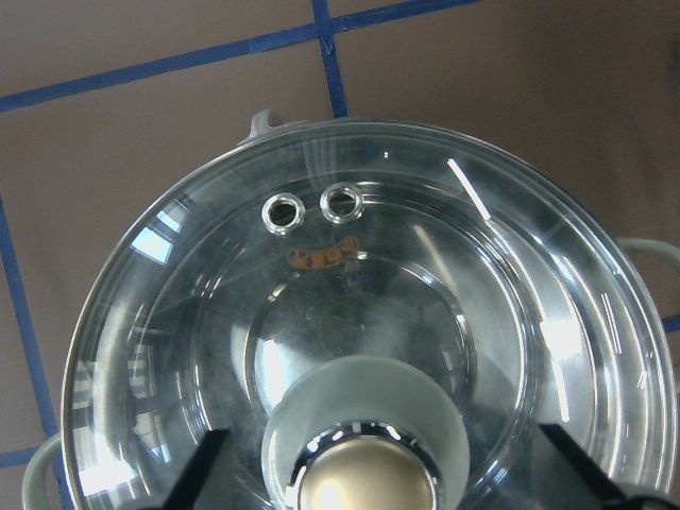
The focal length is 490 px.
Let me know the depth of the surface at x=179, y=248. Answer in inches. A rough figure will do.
About 8 inches.
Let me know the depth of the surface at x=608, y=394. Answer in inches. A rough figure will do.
About 8 inches.
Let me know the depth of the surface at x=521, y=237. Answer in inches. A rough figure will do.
About 8 inches.
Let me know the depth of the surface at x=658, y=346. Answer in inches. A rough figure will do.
About 7 inches.
